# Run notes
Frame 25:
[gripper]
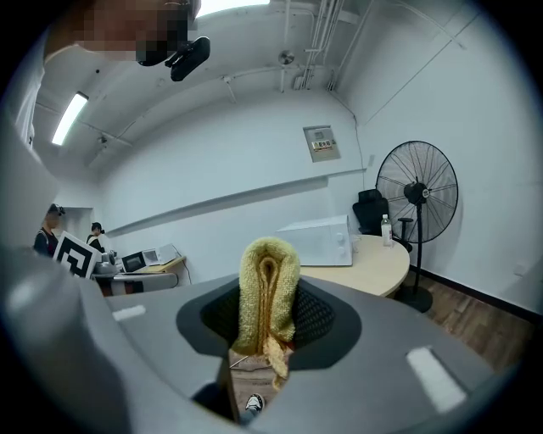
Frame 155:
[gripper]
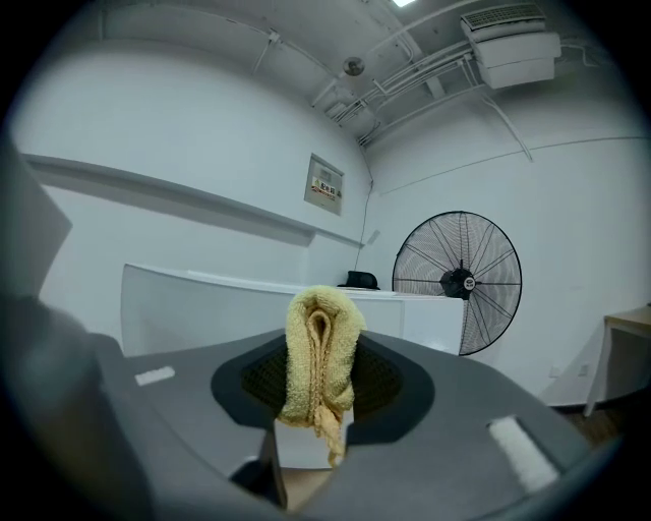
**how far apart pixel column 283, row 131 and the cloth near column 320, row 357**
1.62 m.

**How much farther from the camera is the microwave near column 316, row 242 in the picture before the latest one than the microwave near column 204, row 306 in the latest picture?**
0.59 m.

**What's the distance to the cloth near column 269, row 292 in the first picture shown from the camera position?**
0.08 m.

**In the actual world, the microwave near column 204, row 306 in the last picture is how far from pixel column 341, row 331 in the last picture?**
0.13 m.

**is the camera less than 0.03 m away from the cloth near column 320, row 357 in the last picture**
No.

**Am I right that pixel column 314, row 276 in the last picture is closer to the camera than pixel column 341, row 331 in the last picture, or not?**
No.

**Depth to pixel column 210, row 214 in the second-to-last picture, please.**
1.76 m.

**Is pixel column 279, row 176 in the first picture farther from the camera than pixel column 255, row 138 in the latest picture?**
Yes.

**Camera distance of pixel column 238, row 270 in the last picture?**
1.00 m.

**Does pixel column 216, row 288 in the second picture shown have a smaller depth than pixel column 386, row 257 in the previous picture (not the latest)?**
Yes.

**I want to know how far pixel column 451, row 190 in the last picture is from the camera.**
1.13 m.

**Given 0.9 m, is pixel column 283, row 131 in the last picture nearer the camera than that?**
No.

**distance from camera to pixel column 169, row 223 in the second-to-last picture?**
1.76 m.

